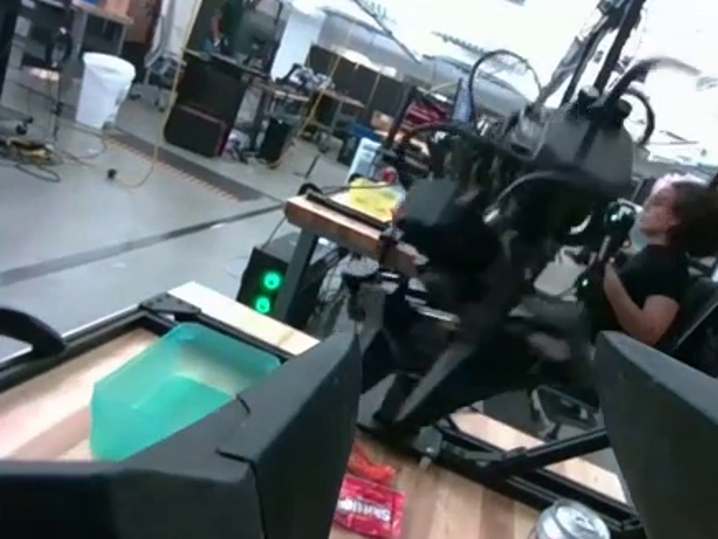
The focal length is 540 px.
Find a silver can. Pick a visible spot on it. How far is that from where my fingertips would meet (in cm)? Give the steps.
Where the fingertips would meet: at (484, 359), depth ≈ 11.0 cm
Silver can: at (569, 534), depth ≈ 46.6 cm
Forward = object depth − fingertip depth = 46.6 − 11.0 = 35.6 cm
Right of the fingertips ≈ 10.8 cm
Down from the fingertips ≈ 21.6 cm
Total distance = √(forward² + right² + down²) = √(35.6² + 10.8² + 21.6²) = 43.0 cm
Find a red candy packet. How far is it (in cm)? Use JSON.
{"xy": [371, 501], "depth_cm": 56.7}
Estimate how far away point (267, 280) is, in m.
2.250
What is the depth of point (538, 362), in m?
0.314
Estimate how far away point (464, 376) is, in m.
0.301
